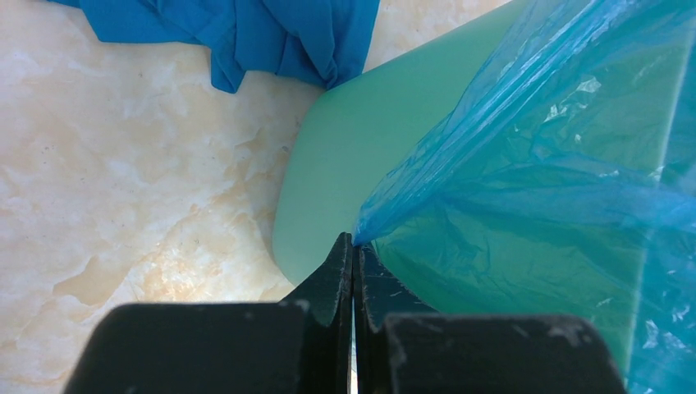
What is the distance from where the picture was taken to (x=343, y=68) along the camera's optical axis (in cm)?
29.8

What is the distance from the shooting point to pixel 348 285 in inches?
3.92

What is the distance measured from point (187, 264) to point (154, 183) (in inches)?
2.57

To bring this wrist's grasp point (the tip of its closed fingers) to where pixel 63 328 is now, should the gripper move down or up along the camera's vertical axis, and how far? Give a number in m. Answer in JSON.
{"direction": "down", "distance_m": 0.067}

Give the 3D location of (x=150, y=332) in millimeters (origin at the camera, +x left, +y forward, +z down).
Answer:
(19, 33, 13)

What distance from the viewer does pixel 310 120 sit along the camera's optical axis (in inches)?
11.21

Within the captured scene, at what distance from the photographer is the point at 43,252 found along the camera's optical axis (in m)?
0.22

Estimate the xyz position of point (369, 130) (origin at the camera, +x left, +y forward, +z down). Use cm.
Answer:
(-0.9, 21.1, -4.0)

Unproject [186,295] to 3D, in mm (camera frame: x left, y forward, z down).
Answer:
(128, 270, 75)

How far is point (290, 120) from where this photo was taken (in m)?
0.30

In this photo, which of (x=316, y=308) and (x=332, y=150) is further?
(x=332, y=150)

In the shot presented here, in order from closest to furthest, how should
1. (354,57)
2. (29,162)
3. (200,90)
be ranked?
1. (29,162)
2. (200,90)
3. (354,57)

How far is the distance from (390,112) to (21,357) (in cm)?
27.3

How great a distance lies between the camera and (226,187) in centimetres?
28.0

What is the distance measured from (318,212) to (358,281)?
14.2 centimetres

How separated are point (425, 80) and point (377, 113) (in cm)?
3.7

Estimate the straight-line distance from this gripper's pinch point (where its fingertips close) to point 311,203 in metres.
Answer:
0.11

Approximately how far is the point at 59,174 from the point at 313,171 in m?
0.16

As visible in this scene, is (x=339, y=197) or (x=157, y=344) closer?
(x=157, y=344)

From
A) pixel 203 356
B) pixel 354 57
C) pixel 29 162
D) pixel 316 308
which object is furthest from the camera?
pixel 354 57

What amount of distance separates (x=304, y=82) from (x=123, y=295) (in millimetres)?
215

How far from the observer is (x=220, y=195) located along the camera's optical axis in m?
0.28

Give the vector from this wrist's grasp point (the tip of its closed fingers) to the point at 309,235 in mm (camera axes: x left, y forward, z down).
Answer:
(30, 97, 8)

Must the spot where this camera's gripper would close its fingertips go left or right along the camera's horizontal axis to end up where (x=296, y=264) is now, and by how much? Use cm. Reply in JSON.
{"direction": "left", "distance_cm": 4.3}

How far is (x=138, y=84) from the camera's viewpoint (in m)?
0.24

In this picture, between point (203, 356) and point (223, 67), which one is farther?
point (223, 67)

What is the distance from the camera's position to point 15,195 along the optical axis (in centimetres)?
21.3
